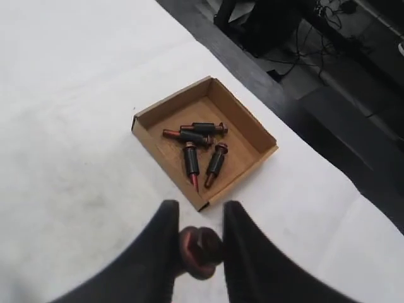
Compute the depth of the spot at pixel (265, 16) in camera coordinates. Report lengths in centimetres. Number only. 163.0
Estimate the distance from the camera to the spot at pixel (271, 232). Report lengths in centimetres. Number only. 43.5
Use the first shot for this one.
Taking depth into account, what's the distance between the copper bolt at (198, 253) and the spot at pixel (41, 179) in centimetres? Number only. 32.6
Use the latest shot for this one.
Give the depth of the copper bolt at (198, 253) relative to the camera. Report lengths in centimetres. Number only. 10.3
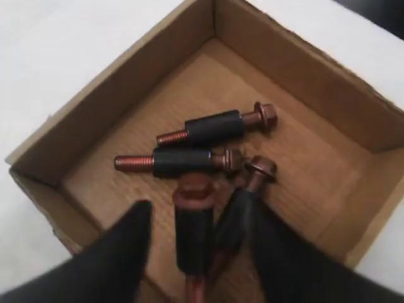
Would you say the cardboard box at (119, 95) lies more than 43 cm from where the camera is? No
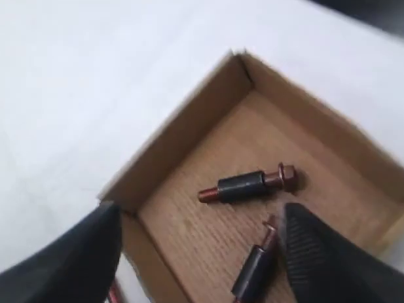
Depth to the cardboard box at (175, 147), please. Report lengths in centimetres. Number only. 26.5
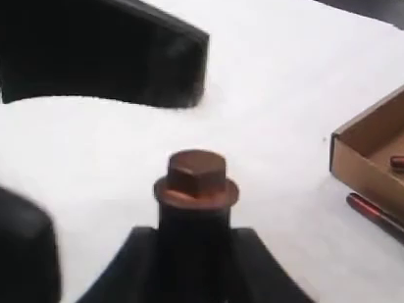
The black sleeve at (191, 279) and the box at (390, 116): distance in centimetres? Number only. 32.1
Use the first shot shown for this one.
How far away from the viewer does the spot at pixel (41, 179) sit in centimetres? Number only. 36.8
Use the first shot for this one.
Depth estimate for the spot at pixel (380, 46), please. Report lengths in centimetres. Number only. 213.2
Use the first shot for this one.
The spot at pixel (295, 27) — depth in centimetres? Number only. 196.0
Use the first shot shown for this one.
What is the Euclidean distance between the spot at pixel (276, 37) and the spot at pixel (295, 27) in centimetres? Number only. 26.5
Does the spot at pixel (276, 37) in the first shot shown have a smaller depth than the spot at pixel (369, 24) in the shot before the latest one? No
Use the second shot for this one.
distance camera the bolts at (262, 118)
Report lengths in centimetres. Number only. 19.6
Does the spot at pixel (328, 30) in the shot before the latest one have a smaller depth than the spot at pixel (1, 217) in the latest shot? No
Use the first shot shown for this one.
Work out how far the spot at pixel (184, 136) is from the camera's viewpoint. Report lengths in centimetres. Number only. 45.0
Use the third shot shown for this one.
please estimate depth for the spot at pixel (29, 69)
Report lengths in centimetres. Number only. 42.9
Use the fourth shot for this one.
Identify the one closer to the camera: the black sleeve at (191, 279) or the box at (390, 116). black sleeve
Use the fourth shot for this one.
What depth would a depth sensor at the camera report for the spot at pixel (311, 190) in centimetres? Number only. 37.2
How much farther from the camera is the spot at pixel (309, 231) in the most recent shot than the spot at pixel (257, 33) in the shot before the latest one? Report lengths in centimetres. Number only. 5.1
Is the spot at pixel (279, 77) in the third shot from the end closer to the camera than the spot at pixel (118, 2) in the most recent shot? No
